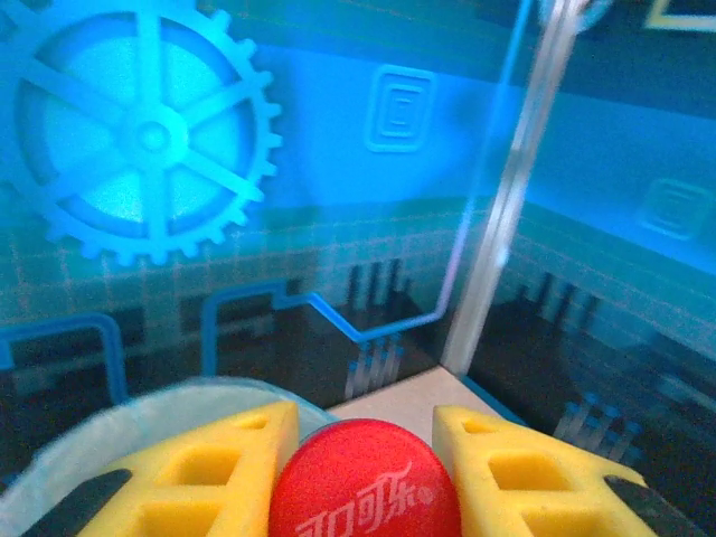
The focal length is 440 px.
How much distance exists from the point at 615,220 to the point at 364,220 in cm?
39.4

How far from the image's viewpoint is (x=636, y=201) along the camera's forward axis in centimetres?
64.8

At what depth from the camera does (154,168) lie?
459 millimetres

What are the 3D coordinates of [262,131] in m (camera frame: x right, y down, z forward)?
(-0.112, -0.160, 0.509)

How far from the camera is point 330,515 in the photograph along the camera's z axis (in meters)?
0.064

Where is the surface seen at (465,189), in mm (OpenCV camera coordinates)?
(189, -137, 764)

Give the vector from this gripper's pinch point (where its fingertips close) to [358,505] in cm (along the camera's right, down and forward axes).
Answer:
(-0.1, 0.2, -2.8)

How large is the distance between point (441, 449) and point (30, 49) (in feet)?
1.503

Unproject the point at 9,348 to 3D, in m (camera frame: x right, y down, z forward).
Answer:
(-0.364, 0.084, 0.451)

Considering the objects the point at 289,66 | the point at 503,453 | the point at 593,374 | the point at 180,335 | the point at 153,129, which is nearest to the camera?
the point at 503,453

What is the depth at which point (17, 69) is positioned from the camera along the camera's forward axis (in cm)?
36.2

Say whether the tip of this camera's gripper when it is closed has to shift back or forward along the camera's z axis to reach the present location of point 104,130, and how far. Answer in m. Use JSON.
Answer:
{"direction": "forward", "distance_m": 0.324}

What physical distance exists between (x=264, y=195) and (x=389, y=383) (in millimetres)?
514

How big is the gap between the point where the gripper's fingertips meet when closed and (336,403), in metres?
0.762

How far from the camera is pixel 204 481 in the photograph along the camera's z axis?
0.237 feet

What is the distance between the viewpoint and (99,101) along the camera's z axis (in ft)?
1.325

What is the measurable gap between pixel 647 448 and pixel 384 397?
44.7 centimetres

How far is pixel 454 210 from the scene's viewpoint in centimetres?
77.1

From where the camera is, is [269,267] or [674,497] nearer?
[269,267]

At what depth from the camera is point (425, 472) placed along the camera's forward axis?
0.069 meters

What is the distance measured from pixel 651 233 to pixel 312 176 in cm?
50.3

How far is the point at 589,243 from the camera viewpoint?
0.715 metres

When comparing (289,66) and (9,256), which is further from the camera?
(289,66)

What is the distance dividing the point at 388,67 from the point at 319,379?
20.06 inches

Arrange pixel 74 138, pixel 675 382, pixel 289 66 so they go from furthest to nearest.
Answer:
pixel 675 382
pixel 289 66
pixel 74 138

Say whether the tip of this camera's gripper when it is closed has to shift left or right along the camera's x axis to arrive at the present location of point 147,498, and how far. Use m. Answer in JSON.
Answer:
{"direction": "left", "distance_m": 0.029}

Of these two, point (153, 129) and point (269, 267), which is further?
point (269, 267)
